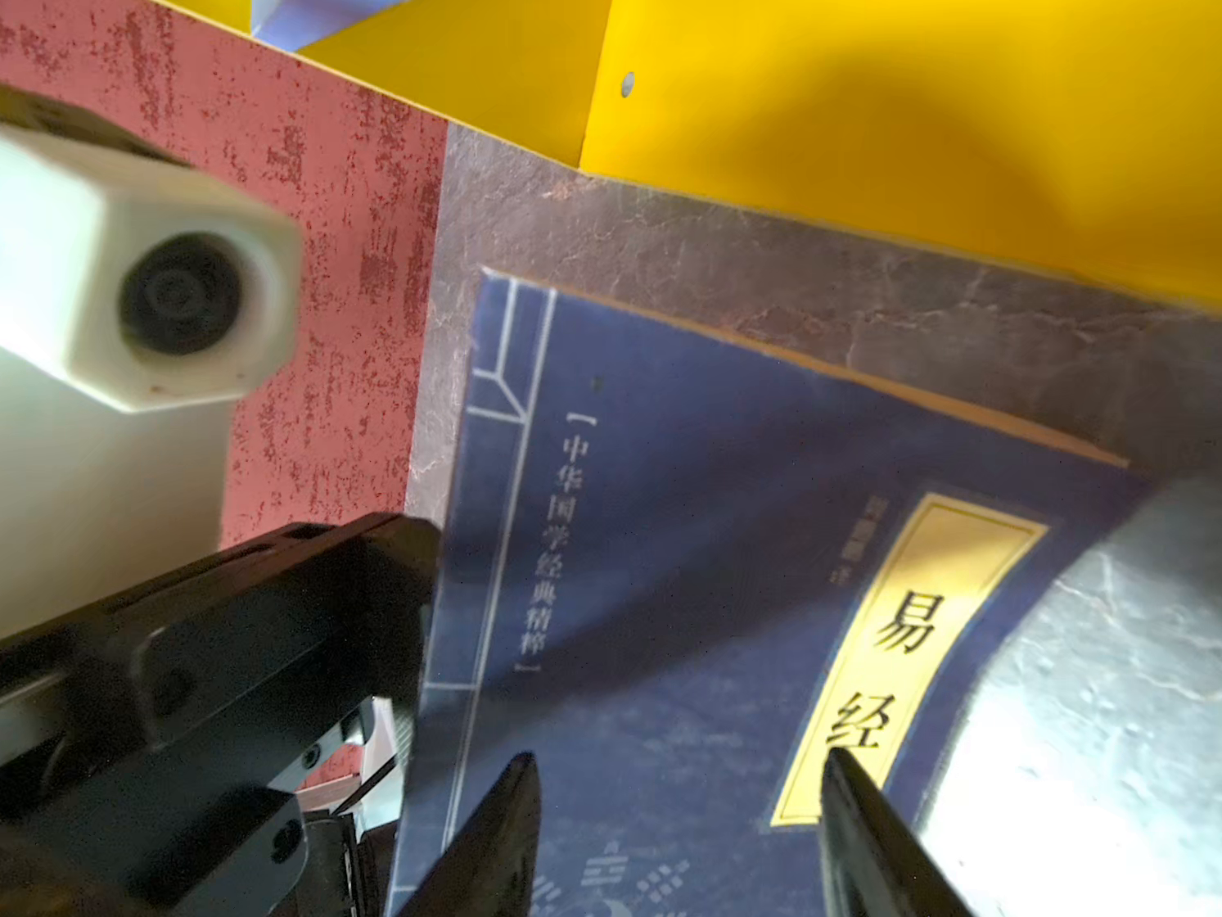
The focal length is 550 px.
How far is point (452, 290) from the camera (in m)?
0.46
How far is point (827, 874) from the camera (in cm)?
9.0
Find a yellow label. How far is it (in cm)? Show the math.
Pixel: (962, 544)
Opposite edges: (785, 825), (988, 508)
Apparent size = sqrt((988 - 785)^2 + (825 - 508)^2) = 376 px
Real size ≈ 8.1 cm
Distance = focal length * real size / apparent size = 550 * 8.1 / 376 = 11.8 cm
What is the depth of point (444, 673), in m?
0.09
